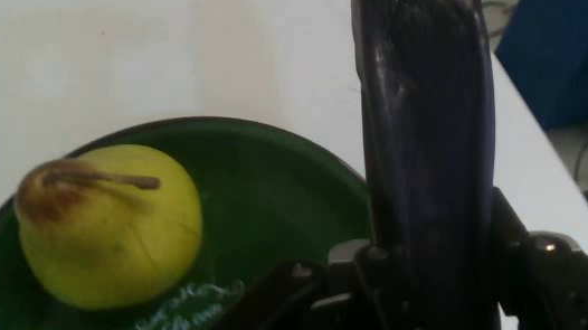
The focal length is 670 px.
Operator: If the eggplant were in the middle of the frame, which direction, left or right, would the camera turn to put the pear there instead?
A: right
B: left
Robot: B
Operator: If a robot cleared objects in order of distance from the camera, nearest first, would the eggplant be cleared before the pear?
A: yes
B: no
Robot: A
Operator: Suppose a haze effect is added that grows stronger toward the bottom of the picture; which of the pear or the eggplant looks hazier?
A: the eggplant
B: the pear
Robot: B
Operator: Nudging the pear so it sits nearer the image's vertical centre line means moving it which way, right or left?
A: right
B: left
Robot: A
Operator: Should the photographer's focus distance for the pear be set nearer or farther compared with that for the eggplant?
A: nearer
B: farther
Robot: B
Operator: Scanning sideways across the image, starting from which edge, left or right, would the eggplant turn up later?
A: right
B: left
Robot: B
